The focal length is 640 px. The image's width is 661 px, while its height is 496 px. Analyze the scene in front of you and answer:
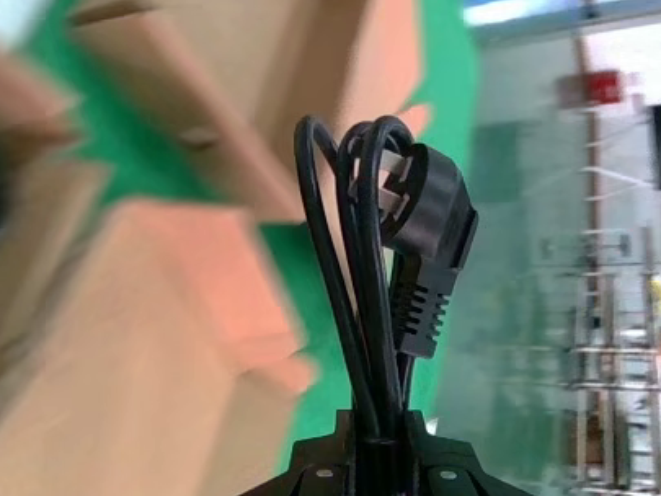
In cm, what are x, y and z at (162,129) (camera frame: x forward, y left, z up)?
(35.5, 9.3, 6.6)

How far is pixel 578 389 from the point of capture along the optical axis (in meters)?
3.638

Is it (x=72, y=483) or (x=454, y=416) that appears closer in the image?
(x=72, y=483)

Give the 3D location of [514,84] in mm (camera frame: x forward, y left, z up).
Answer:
(3513, -1042, 927)

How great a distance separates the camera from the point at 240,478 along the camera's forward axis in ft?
1.272

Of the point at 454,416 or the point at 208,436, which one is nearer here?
the point at 208,436

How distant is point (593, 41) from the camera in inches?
185.15

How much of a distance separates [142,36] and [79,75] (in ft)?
0.149

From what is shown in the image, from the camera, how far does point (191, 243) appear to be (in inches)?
12.51

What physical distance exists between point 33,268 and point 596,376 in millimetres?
3836

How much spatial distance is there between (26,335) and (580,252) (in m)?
4.383

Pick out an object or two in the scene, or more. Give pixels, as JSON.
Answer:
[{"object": "cord", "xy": [384, 253]}]

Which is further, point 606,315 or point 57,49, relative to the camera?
point 606,315

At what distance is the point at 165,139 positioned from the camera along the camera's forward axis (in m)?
0.361

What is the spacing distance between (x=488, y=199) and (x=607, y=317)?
1439mm

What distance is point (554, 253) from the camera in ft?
12.441

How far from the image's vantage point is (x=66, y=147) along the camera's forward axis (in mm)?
274

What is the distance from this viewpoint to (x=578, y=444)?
3.499 meters
